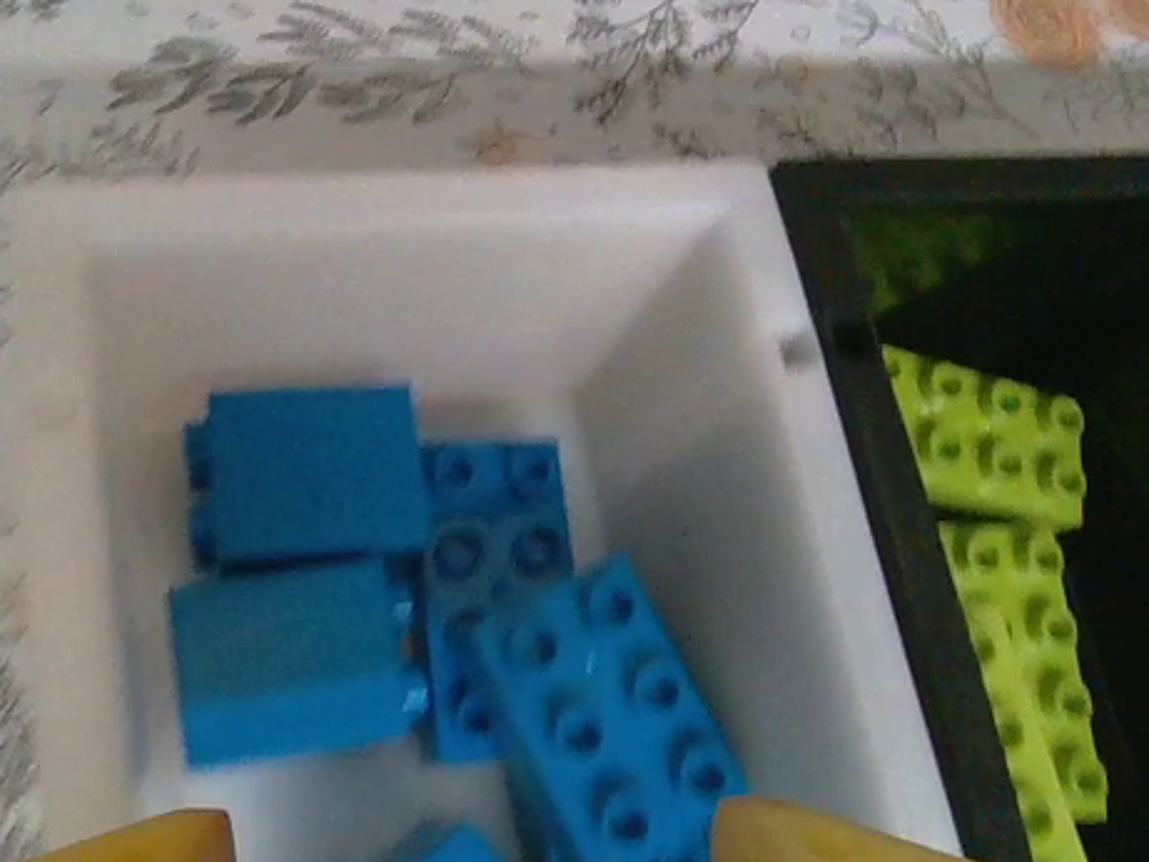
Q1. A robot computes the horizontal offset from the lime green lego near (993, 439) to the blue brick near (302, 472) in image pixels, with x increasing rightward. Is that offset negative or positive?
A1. negative

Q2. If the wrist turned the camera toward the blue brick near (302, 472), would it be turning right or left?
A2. left

